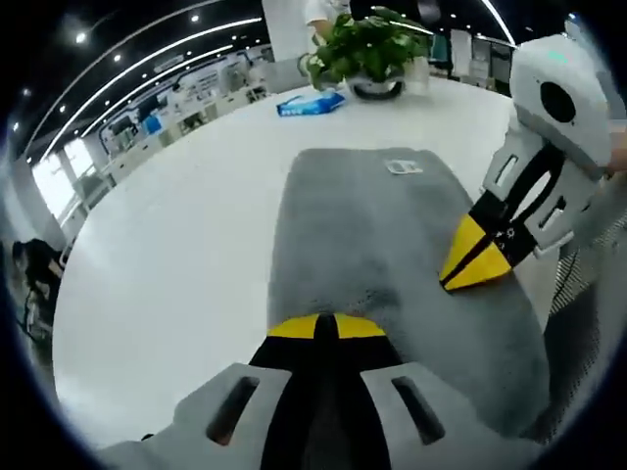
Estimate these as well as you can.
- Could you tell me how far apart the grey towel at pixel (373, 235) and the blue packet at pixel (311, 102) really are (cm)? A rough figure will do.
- Somewhere around 46 cm.
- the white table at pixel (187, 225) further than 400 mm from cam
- No
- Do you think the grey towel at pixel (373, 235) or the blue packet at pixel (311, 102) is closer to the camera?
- the grey towel
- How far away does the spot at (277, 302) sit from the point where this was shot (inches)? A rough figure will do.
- 5 in or so.
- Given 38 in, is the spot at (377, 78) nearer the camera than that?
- Yes
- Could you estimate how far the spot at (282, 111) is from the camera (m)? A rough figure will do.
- About 0.52 m.
